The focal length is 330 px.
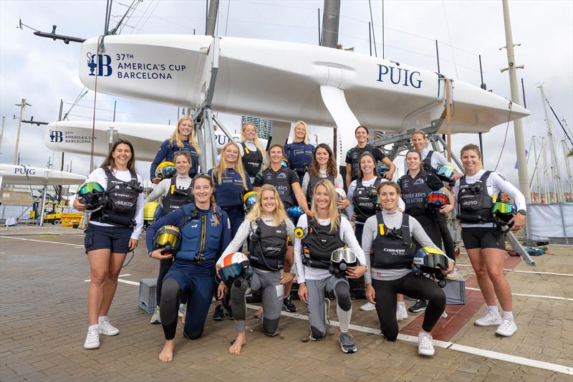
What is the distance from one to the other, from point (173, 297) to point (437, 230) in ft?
9.71

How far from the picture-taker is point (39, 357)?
2.67 meters

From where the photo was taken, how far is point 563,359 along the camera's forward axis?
8.73 feet

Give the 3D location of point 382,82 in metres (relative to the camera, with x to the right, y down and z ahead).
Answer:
(2.53, -2.88, 8.69)

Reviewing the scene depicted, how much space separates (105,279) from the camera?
305 centimetres

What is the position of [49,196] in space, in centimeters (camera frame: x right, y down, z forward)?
(-2404, 58, 3331)

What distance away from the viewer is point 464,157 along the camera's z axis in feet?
11.5

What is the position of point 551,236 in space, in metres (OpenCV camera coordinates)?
(10.00, 1.73, 12.36)

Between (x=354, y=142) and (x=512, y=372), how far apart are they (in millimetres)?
5830

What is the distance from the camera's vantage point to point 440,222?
404cm

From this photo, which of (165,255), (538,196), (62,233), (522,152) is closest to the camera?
(165,255)

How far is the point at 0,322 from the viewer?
356 centimetres

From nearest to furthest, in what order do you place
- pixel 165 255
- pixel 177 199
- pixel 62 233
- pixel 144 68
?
pixel 165 255 < pixel 177 199 < pixel 144 68 < pixel 62 233

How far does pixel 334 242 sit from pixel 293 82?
5.84 meters

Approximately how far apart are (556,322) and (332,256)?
9.00 feet

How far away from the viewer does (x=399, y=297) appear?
385cm

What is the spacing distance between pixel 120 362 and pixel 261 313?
1465 mm

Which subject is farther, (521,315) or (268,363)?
(521,315)

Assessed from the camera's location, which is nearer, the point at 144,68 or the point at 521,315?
the point at 521,315

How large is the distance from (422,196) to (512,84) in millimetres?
14187

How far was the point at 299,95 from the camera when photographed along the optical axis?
8.58m

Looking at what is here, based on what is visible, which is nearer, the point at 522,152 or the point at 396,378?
the point at 396,378

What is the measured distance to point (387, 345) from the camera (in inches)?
117
